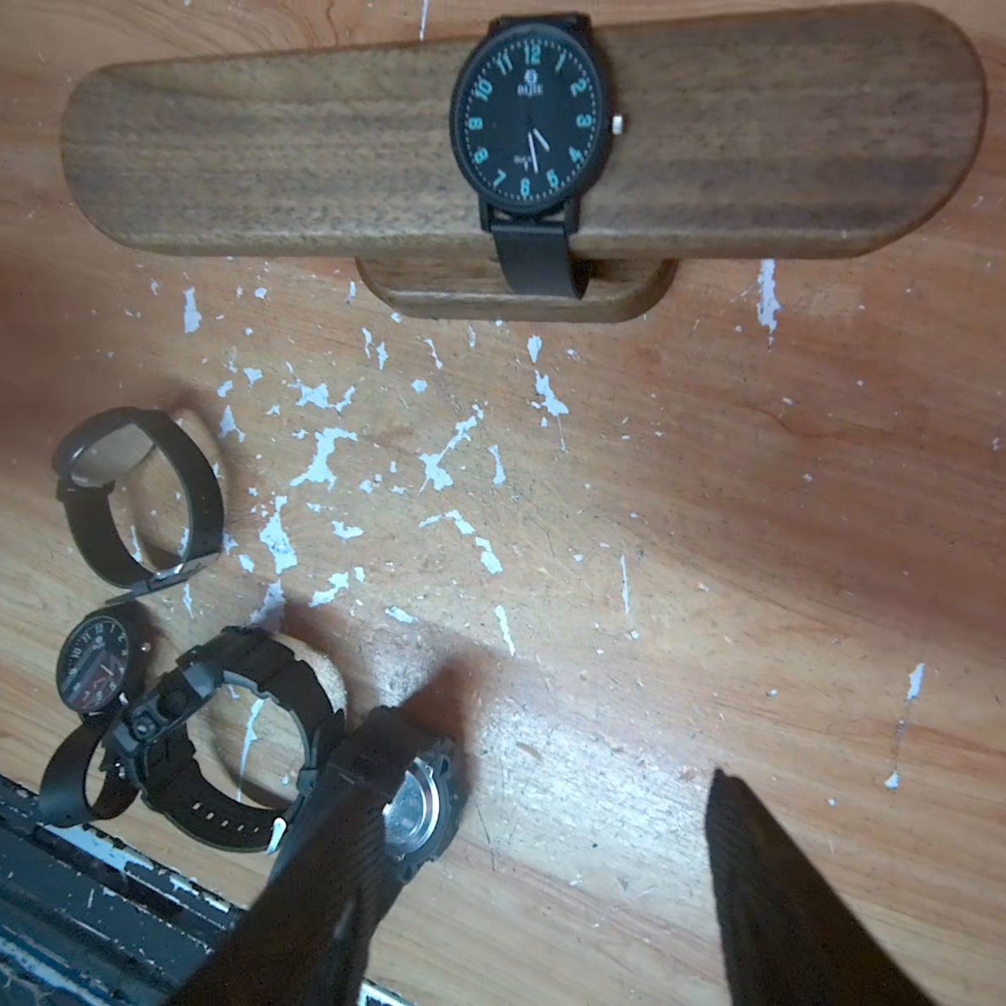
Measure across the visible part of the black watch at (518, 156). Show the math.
True span ≈ 3.8 cm
Opposite edges: (454, 156), (608, 156)
Apparent span = 608 − 454 = 154 px
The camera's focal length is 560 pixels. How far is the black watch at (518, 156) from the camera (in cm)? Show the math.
Distance = focal length × true span / apparent span = 560 × 3.8 / 154 = 13.8 cm
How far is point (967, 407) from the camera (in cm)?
19.5
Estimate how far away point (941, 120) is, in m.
0.124
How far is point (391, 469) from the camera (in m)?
0.239
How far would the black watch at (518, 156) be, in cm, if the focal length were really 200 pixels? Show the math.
Distance = focal length × true span / apparent span = 200 × 3.8 / 154 = 4.9 cm
